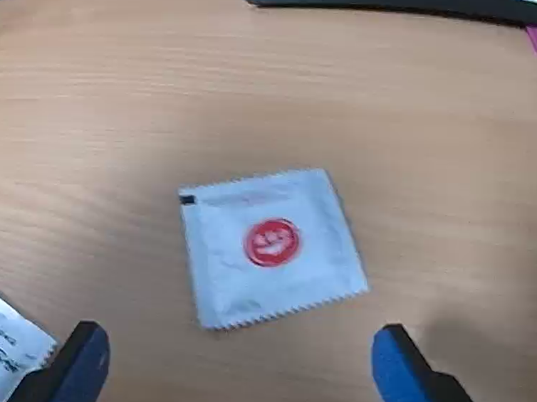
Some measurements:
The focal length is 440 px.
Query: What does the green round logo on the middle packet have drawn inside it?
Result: The logo is red, not green; it has a smiling face.
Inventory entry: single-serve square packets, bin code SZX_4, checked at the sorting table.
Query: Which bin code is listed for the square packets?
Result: SZX_4
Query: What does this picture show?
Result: A white square packet with a round red logo lies on a light wood-grain surface between two blue-and-black gripper fingers, with part of another packet at the left edge.
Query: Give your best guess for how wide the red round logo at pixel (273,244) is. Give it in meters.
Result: About 0.023 metres
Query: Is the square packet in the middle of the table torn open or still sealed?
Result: The packet looks still sealed.
